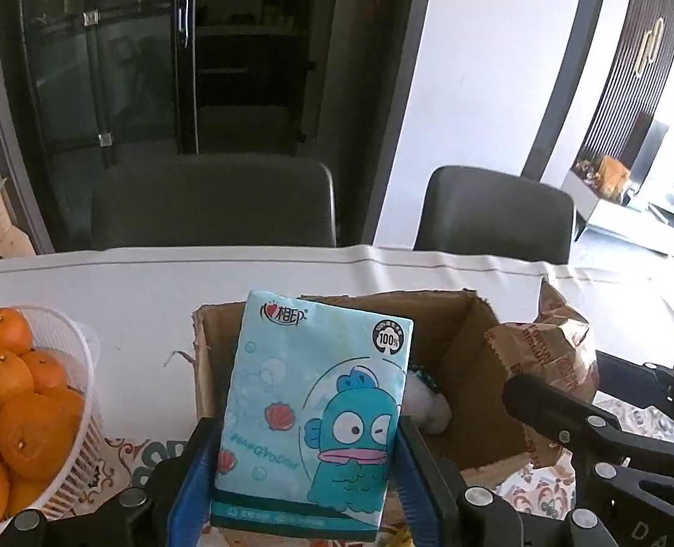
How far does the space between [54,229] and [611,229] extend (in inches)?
133.99

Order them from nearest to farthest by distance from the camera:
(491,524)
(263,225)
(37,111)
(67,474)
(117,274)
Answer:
1. (491,524)
2. (67,474)
3. (117,274)
4. (263,225)
5. (37,111)

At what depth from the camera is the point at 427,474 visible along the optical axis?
3.24 inches

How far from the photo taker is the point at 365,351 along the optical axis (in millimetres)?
108

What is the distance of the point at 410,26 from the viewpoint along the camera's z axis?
40.49 inches

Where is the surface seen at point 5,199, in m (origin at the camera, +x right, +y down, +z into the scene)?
(-1.336, -0.377, 1.090)

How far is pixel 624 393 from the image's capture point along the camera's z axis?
13.6cm

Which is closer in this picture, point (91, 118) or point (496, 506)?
point (496, 506)

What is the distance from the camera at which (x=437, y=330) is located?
1.080 ft

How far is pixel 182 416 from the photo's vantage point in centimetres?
33.5

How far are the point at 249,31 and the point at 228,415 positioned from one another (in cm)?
312.6

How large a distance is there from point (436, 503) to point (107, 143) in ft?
5.137

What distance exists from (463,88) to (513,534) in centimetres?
142.1

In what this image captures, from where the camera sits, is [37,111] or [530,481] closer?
[530,481]

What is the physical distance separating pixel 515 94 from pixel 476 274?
1055 mm

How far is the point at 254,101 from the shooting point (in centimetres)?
280.3

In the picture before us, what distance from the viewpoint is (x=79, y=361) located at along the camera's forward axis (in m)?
0.310

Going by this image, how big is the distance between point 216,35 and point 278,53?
501mm

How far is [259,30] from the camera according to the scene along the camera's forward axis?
246.9 centimetres

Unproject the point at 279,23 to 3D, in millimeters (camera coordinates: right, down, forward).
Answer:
(-389, -1975, 2458)

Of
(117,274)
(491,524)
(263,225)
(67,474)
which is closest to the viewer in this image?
(491,524)

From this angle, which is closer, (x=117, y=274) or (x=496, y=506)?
(x=496, y=506)

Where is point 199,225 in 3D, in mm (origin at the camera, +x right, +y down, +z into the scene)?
(-197, -75, 522)
